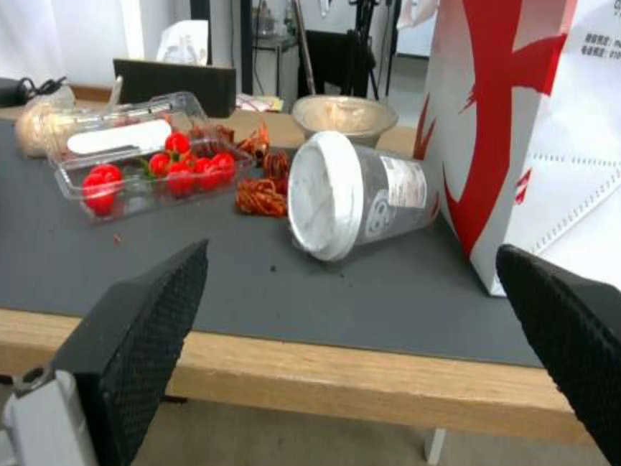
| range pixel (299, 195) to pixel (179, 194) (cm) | 16.3 |
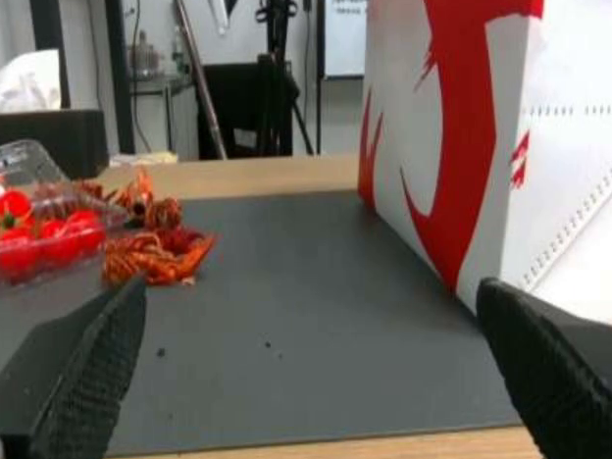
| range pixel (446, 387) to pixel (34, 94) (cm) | 70.8 |
